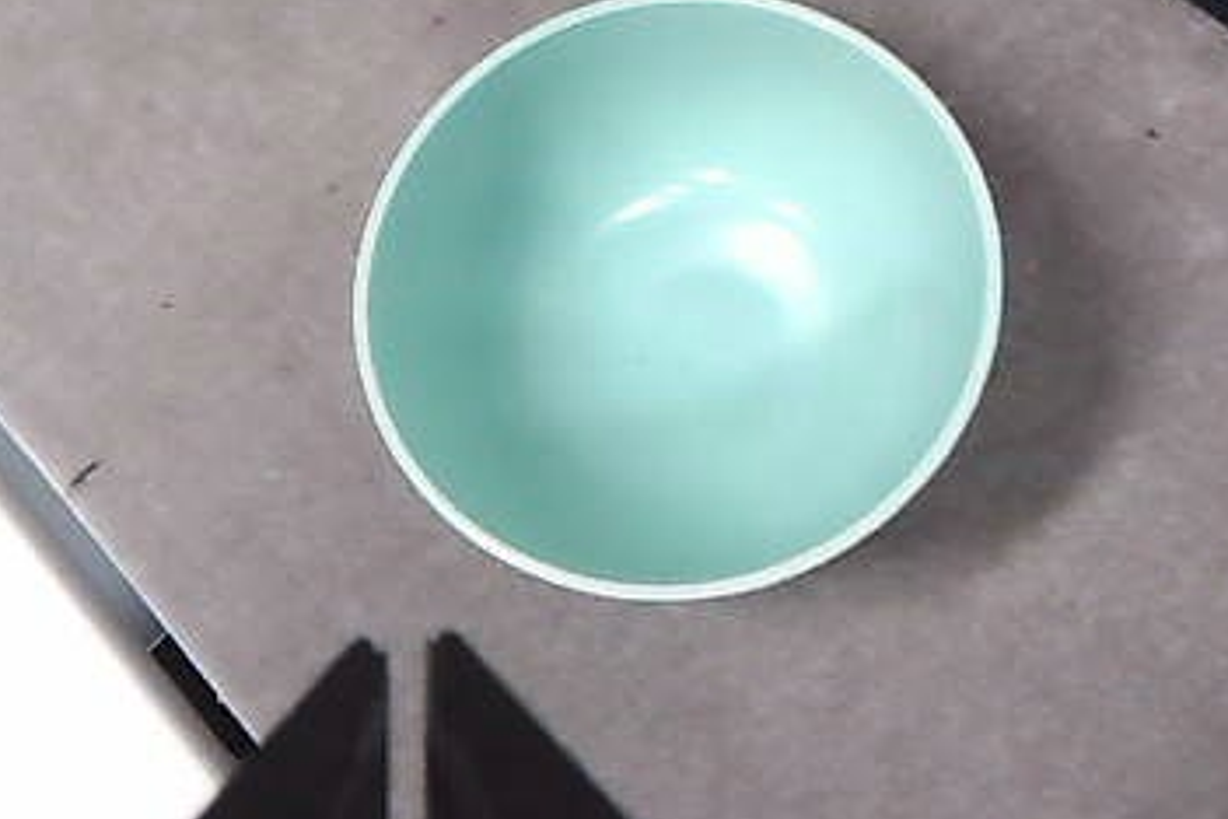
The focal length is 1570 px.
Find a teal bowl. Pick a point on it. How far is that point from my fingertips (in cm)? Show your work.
Where the fingertips would meet: at (411, 689), depth ≈ 12.3 cm
Teal bowl: at (676, 264), depth ≈ 34.8 cm
Ahead = object depth − fingertip depth = 34.8 − 12.3 = 22.5 cm
Right of the fingertips ≈ 6.0 cm
Down from the fingertips ≈ -4.0 cm
Straight-line distance = √(ahead² + right² + down²) = √(22.5² + 6.0² + (-4.0)²) = 23.6 cm
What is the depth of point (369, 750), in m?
0.101
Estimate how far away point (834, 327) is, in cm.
32.9
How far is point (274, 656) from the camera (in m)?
0.352
